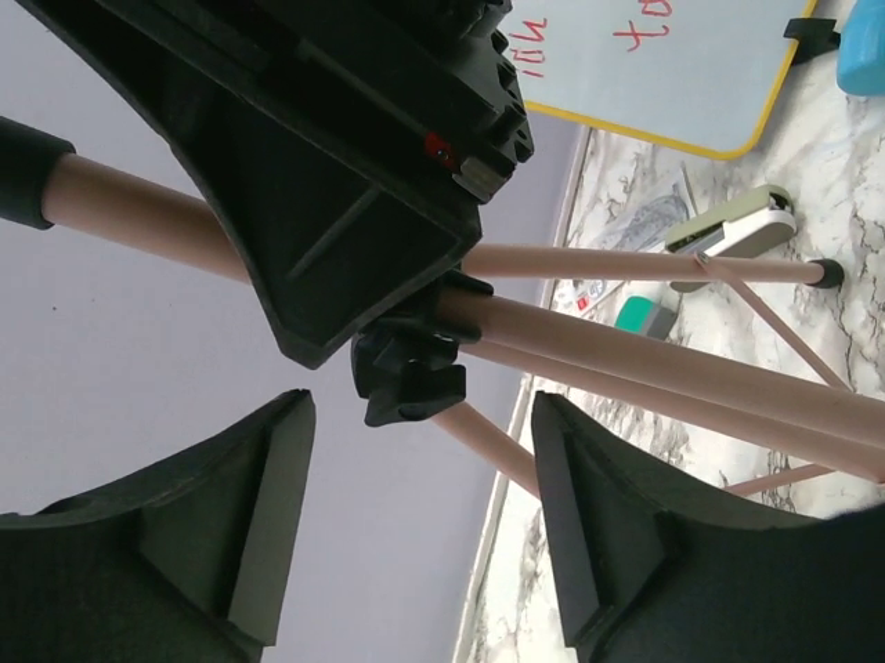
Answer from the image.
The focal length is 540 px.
the pink leg at (490, 261) offset left or right: 2.2cm to the right
TCP to the pink leg at (490, 261) along tool axis: 5.9cm
